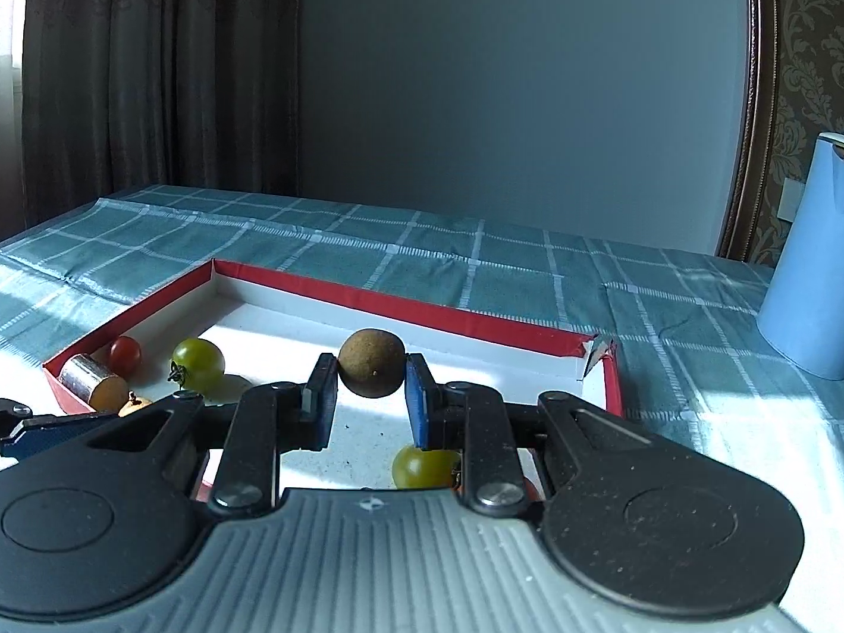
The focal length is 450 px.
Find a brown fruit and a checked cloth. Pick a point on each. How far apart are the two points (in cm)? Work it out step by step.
Brown fruit: at (372, 363), depth ~ 13.1 cm
Checked cloth: at (494, 266), depth ~ 45.8 cm
Offset across the image ~ 13.3 cm
Depth offset = 45.8 - 13.1 = 32.7 cm
Distance = sqrt(offset across the image**2 + depth offset**2) = sqrt(13.3**2 + 32.7**2) = 35.3 cm
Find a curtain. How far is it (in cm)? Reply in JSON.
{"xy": [149, 40], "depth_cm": 80.4}
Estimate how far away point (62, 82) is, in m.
0.745
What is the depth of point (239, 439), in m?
0.071
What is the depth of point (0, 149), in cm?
65.0
